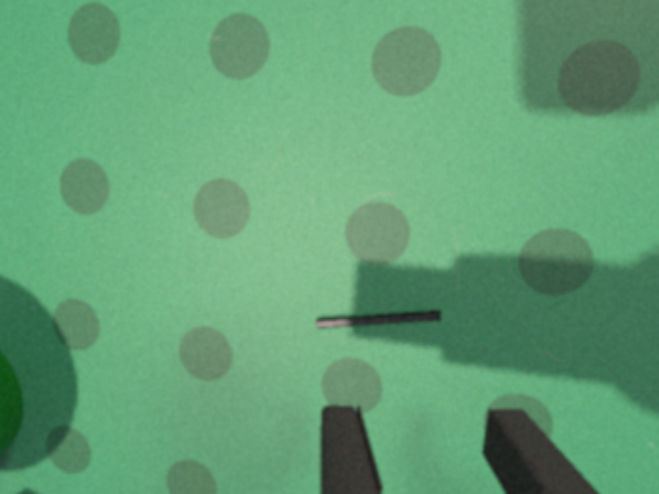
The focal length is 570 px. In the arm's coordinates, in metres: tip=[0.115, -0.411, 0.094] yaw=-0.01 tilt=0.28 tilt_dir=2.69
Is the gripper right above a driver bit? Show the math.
Driver bit: at (378, 320)
Going straight down, the gripper lands at: (420, 342)
Offset right in the picture: about -0.012 m
Offset up in the picture: about 0.007 m
Picture right, in the arm's axes = (cos(yaw), sin(yaw)) = (cos(-0.01), sin(-0.01)) = (1.000, -0.010)
Picture up, in the arm's axes = (-sin(yaw), cos(yaw)) = (0.010, 1.000)
Move = offset right * picture right + offset up * picture up = -0.012 * (1.000, -0.010) + 0.007 * (0.010, 1.000) = (-0.012, 0.007) m
Target = tip + move = (0.115, -0.411) + (-0.012, 0.007) = (0.103, -0.404) m
Length of the move = sqrt((-0.012)^2 + 0.007^2) = 0.014 m
Lined up (within 0.02 m)? 0.014 < 0.02, so yes
